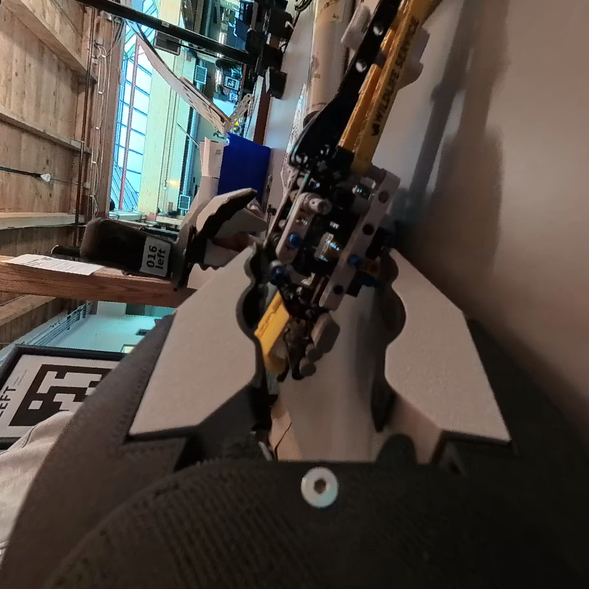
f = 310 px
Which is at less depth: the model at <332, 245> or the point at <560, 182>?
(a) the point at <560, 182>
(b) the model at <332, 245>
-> (a)
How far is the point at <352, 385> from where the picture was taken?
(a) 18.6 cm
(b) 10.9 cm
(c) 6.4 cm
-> (a)
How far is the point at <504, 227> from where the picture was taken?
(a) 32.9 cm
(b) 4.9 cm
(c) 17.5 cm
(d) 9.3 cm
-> (d)
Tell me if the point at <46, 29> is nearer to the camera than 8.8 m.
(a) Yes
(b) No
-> (a)
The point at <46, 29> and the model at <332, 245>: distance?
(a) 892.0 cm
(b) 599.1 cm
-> (b)
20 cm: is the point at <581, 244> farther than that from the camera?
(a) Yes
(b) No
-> (b)
